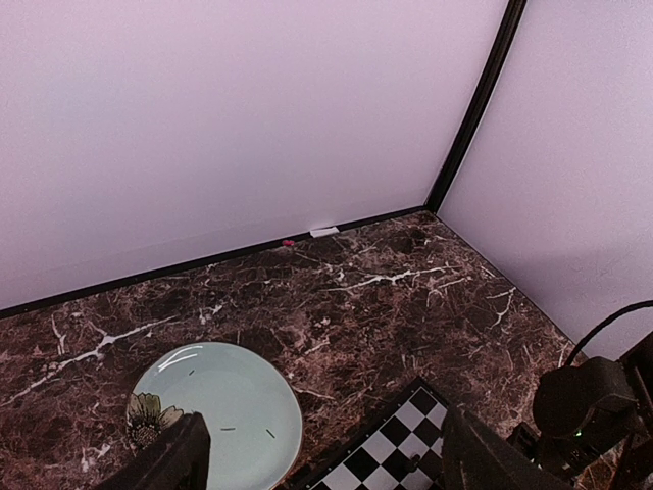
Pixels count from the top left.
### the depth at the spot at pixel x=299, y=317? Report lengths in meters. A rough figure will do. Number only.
0.50

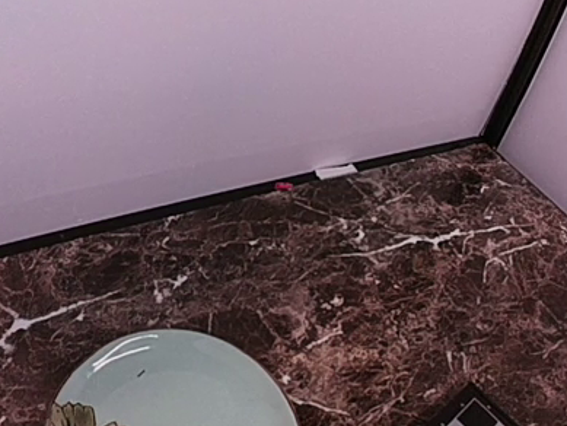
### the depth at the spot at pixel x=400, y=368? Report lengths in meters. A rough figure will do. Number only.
0.45

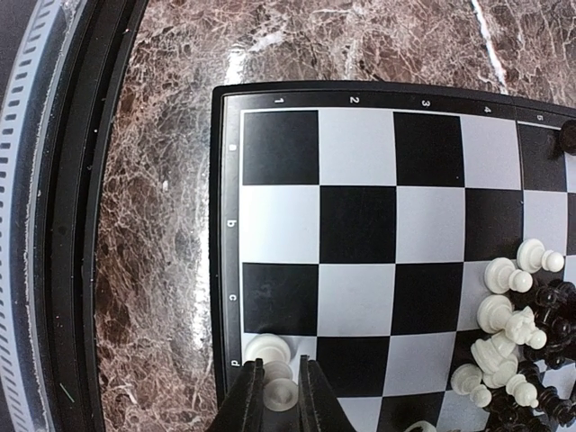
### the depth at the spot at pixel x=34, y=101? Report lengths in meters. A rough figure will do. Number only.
0.16

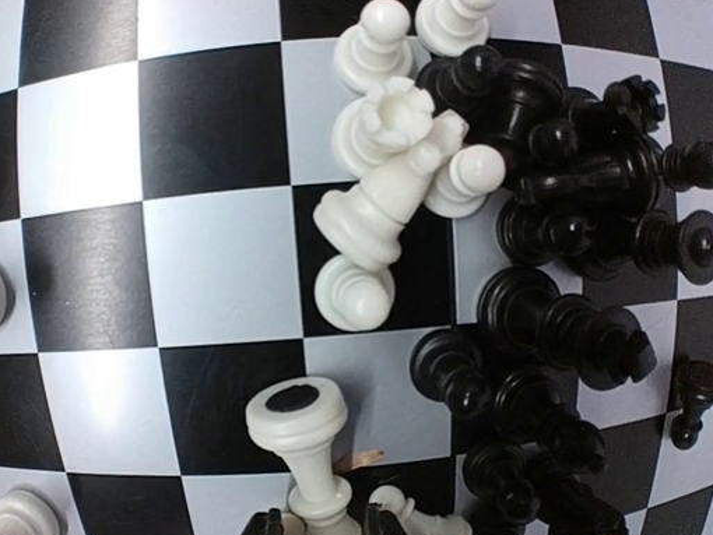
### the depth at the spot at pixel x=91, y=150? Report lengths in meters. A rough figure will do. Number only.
0.09

